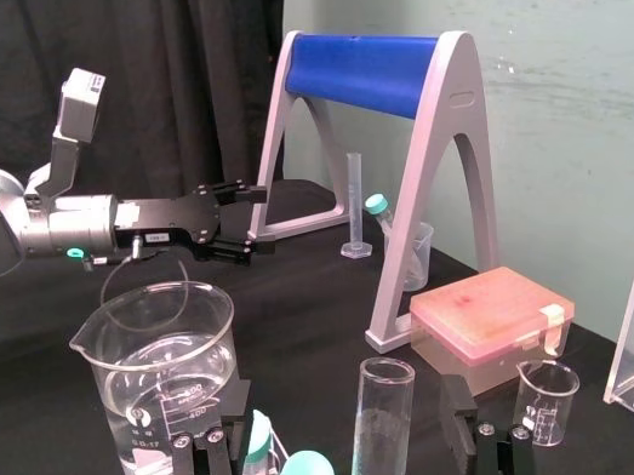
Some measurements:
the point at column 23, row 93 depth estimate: 1107 millimetres.
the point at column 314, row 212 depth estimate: 769 millimetres.
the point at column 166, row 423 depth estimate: 281 millimetres.
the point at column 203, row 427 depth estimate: 297 millimetres.
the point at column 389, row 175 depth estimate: 1149 millimetres.
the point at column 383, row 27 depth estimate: 1033 millimetres.
